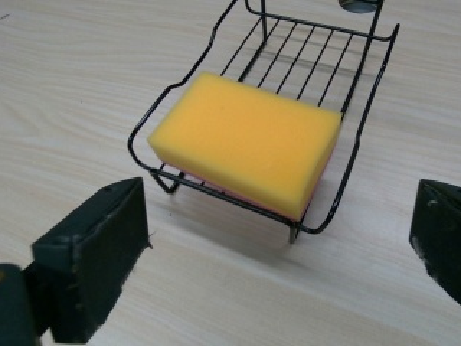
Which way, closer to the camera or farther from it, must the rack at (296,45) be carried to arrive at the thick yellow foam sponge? closer
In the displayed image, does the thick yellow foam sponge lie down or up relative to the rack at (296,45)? down
